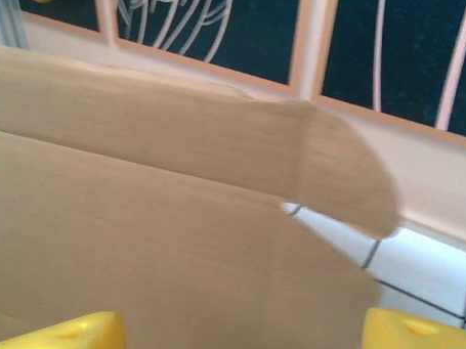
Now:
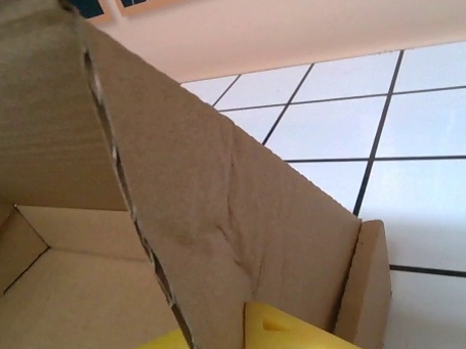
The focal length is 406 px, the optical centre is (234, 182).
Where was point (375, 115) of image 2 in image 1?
hidden
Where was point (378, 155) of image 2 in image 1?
hidden
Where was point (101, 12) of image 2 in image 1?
[98, 31]
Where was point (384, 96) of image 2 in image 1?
hidden
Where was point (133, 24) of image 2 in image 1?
[121, 54]
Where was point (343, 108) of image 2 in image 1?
hidden
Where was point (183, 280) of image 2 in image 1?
moved
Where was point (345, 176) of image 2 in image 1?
hidden
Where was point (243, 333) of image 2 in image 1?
on the gripper
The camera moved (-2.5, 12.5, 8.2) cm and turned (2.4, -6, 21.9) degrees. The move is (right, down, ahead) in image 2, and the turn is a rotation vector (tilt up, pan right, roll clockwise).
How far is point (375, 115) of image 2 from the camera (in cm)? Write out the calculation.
Same point in image 1: hidden, so can't triangulate
Depth: about 34.5 cm
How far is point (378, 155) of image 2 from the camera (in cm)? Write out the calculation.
Same point in image 1: hidden, so can't triangulate
Depth: about 29.9 cm
